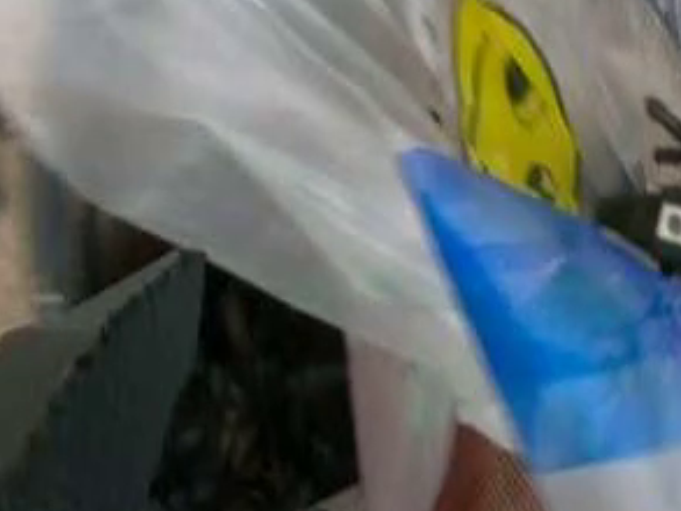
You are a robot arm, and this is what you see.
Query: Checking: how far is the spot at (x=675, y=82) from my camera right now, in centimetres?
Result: 25.9 centimetres
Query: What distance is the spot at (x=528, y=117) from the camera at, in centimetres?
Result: 27.6 centimetres
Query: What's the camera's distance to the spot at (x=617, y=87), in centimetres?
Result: 26.9 centimetres
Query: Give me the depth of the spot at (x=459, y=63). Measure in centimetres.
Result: 27.0 centimetres
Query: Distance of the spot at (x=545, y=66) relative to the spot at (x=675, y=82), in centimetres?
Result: 4.7 centimetres
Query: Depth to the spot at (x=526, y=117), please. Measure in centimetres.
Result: 27.5 centimetres
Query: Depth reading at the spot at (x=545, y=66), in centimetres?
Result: 27.3 centimetres
